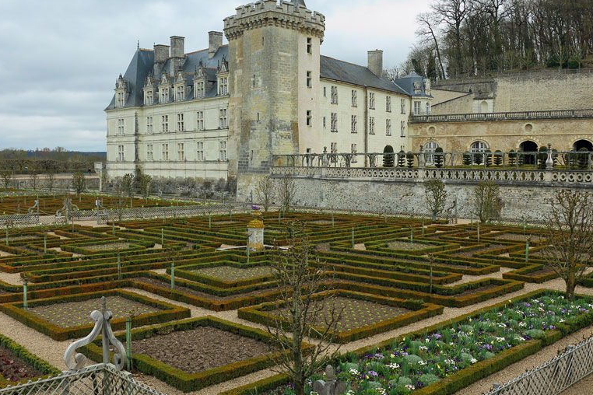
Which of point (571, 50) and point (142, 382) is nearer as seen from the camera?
point (142, 382)

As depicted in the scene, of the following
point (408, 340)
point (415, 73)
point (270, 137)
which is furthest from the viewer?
point (415, 73)

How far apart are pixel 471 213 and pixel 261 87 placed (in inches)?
654

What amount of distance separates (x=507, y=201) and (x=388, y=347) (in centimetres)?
2030

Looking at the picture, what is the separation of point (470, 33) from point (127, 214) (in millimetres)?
49041

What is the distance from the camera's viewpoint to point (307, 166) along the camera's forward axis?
36.0m

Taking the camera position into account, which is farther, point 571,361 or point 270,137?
point 270,137

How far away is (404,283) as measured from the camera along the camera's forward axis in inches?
538

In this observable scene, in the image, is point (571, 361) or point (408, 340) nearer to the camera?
point (571, 361)

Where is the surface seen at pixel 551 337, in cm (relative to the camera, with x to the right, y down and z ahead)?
(453, 248, 958)

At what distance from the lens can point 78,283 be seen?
1398 centimetres

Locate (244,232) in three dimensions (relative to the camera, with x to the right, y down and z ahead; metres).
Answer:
(-2.13, 1.45, 22.32)

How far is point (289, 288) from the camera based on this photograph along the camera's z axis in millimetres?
7798

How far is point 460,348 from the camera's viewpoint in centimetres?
895

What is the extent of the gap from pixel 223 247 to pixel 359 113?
2606 cm

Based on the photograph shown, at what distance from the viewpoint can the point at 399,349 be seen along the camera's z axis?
8823 mm

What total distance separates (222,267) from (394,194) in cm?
1678

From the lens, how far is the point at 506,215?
1074 inches

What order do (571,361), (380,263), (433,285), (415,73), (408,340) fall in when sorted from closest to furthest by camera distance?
(571,361), (408,340), (433,285), (380,263), (415,73)

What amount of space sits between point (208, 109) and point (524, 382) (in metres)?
37.5

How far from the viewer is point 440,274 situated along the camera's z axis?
14.4 metres

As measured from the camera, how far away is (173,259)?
16.4 meters

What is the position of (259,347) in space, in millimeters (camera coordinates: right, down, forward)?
(-638, 2588, 9388)
